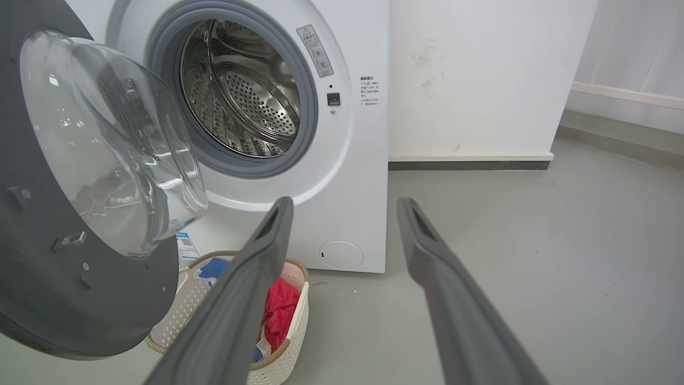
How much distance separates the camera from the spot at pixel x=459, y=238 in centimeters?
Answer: Roughly 81.3 cm
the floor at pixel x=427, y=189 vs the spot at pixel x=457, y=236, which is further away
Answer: The floor at pixel x=427, y=189
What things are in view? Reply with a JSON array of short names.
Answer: ["washing machine", "washing machine door", "laundry basket", "red cloth", "blue cloth", "gripper fingers", "wall", "floor"]
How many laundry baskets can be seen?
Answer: One
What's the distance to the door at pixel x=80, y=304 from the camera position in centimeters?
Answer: Roughly 20.9 cm
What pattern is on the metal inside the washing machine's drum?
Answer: Many small round holes
